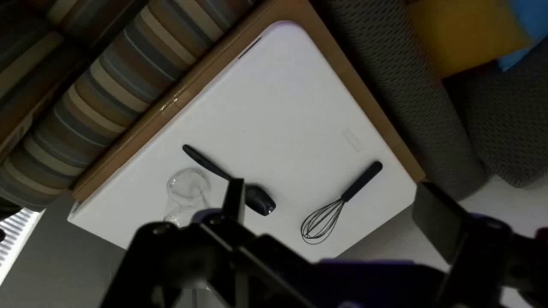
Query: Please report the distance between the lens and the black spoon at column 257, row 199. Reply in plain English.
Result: The distance between the lens and the black spoon at column 257, row 199 is 27.3 inches.
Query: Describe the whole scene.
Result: A white surface with a brown border holds a black spoon-like utensil, a whisk with a black handle and a clear object. Striped upholstery is on the left, and grey textured upholstery with yellow and blue items is at the upper right. Dark gripper parts cover much of the bottom of the view.
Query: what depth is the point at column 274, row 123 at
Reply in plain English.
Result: Measured from the camera, the point at column 274, row 123 is 24.9 inches away.
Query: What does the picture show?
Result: A black spoon-like utensil, a black-handled whisk and a clear, see-through object lie on a white surface, with a dark gripper at the bottom edge.
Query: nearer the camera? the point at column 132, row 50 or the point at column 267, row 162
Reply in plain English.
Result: Of the point at column 132, row 50 and the point at column 267, row 162, the camera is closer to the point at column 132, row 50.
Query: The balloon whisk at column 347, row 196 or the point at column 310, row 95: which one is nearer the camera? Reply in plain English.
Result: Between the balloon whisk at column 347, row 196 and the point at column 310, row 95, the one more in the foreground is the point at column 310, row 95.
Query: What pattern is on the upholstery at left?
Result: Brown, grey and beige stripes
